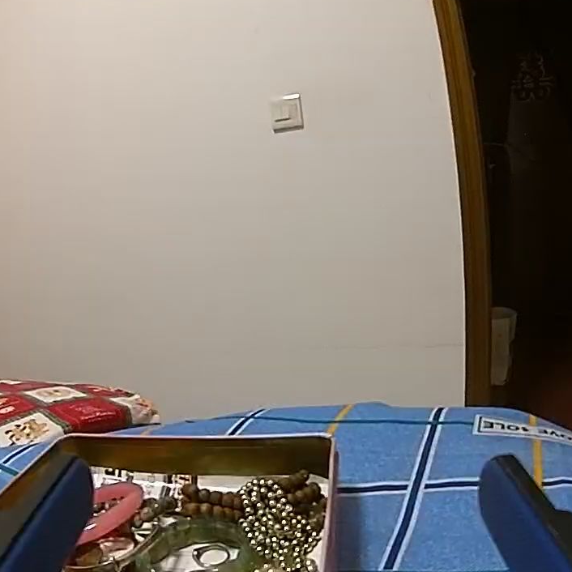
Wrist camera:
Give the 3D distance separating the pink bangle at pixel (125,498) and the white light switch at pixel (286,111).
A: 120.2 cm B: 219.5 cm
A
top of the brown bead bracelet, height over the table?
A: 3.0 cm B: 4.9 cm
A
